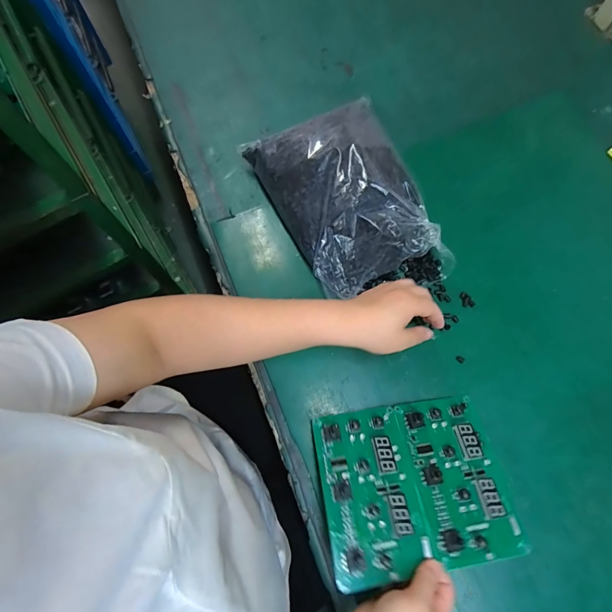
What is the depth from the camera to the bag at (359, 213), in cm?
49.2
